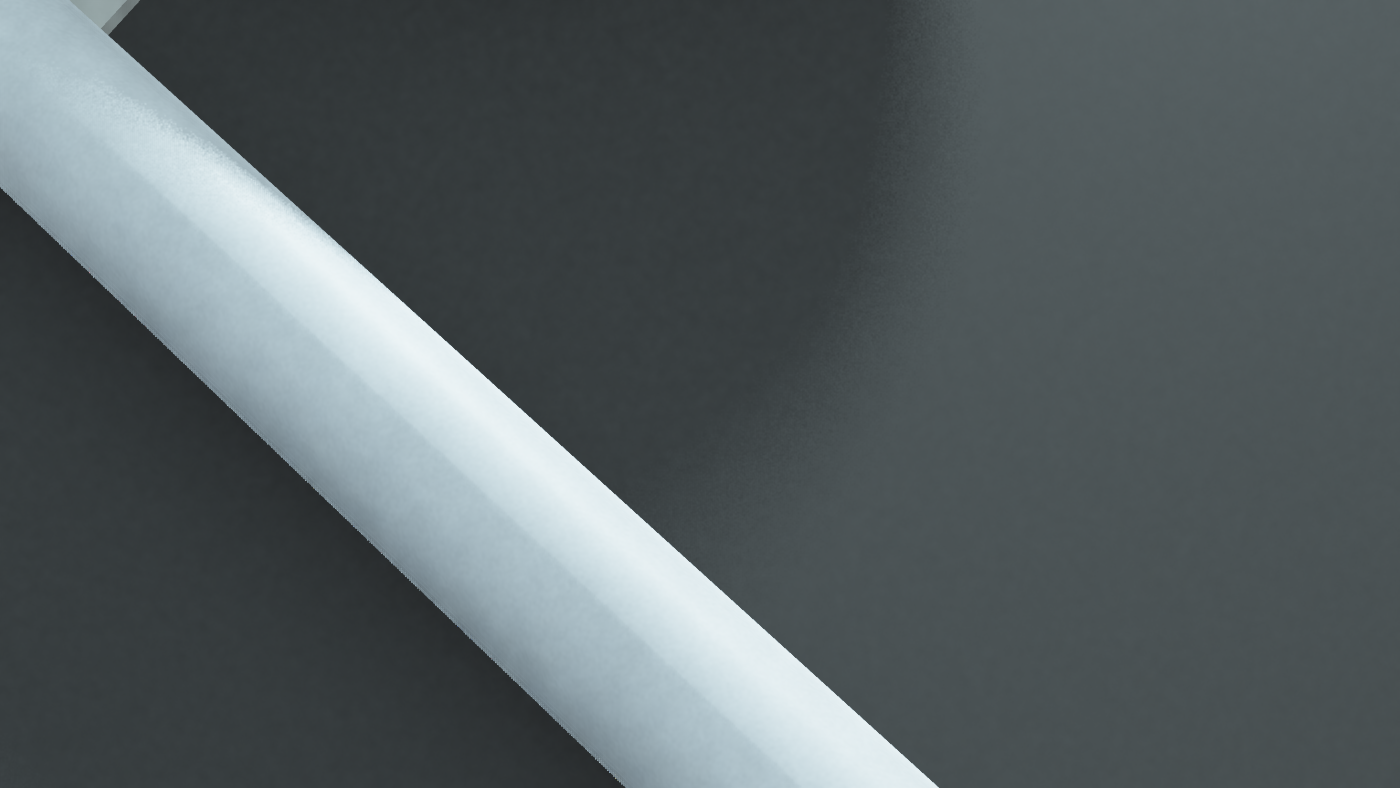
Out of the point at (x=380, y=17) and the point at (x=829, y=763), which one is the farther away?

point at (x=380, y=17)

Out of the point at (x=1352, y=227) and the point at (x=745, y=720), which one is the farther away?

point at (x=1352, y=227)

distance the point at (x=745, y=720) and the point at (x=1101, y=642)
I need it in cm. Leave out the unit.

6.0

the depth at the point at (x=1101, y=642)? I need it in cm. Leave out the unit.

44.8

Can you measure the point at (x=1352, y=227) to the point at (x=1015, y=534)? I need it in cm. Leave out the unit.

7.1

The point at (x=673, y=317) is less than 97 cm from camera, true? Answer yes or no.

Yes

the point at (x=1015, y=534) further than 30 cm from cam
Answer yes or no.

Yes

